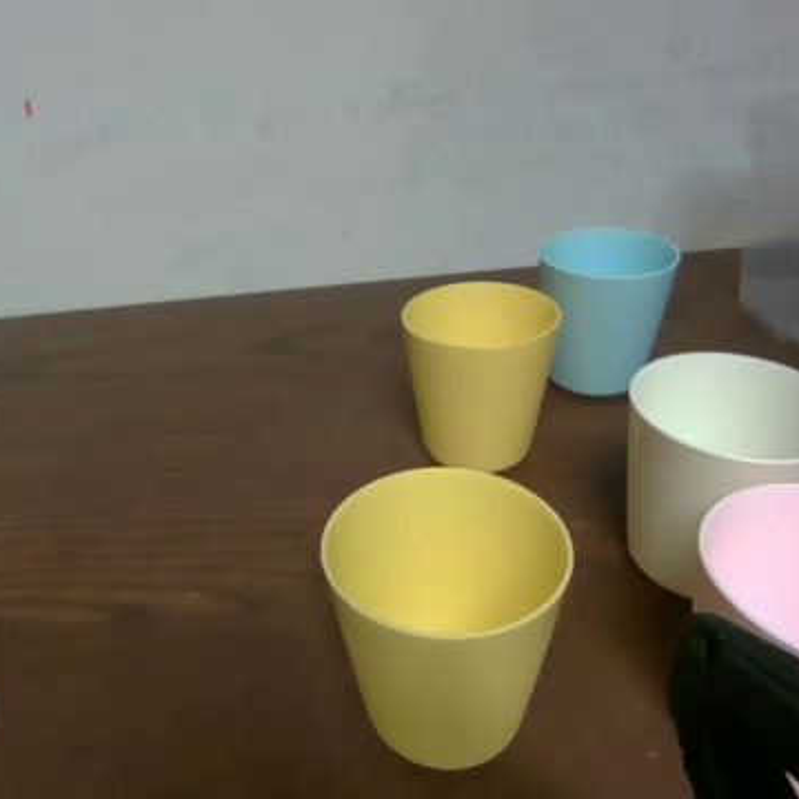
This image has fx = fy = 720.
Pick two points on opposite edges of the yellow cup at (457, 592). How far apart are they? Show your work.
Physical size ≈ 9.7 cm
Edge pixels: (422, 470), (503, 749)
Size in pixels = sqrt((503 - 422)^2 + (749 - 470)^2) = 291 px
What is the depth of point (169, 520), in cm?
37.3
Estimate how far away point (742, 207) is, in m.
0.577
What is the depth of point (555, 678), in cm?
27.4
